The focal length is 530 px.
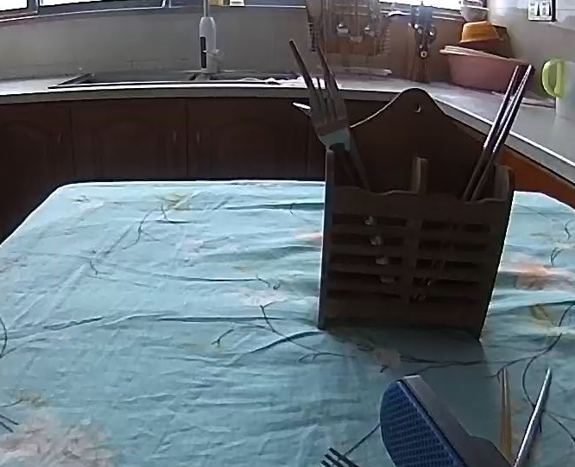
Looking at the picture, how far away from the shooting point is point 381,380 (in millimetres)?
319

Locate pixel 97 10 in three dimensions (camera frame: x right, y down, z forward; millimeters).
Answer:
(-658, -808, 1768)

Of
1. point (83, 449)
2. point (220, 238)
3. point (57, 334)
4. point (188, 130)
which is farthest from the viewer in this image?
point (188, 130)

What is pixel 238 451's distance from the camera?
0.26 m

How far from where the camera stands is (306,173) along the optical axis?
56.29 inches

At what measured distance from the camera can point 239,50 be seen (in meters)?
1.81

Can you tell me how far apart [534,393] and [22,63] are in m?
1.98

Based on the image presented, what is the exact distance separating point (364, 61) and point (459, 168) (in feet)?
4.99

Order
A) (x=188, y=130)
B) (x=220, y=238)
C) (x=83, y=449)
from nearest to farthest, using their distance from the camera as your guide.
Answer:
1. (x=83, y=449)
2. (x=220, y=238)
3. (x=188, y=130)

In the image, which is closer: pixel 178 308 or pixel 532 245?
pixel 178 308

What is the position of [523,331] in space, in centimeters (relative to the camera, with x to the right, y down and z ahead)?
(17.9, 7.2, 37.9)

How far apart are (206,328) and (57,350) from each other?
0.10 meters

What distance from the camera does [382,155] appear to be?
0.39 meters

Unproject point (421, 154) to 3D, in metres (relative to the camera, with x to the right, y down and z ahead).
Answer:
(0.101, -0.057, 0.396)

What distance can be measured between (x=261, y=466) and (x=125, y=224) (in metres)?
0.34

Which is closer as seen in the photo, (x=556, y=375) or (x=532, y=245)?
(x=556, y=375)

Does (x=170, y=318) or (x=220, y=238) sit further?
(x=220, y=238)

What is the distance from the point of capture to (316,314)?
1.281ft

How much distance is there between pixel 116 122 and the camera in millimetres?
1323

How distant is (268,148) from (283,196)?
780 mm

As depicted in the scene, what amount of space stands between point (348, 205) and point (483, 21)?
1712 millimetres

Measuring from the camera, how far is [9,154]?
1.31 m

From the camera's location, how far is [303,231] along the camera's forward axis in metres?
0.54
